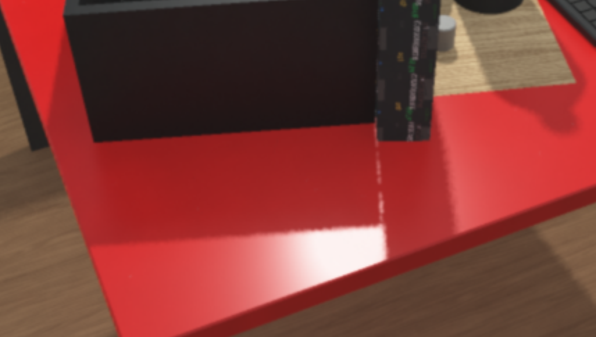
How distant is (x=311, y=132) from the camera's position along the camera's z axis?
105.3 cm

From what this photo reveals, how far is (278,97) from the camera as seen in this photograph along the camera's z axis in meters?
1.024

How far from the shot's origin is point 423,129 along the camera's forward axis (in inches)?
40.35

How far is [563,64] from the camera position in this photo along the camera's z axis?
1.115 m

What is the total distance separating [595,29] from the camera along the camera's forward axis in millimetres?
1134

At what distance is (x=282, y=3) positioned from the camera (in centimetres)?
93.8

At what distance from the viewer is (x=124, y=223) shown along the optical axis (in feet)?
3.186
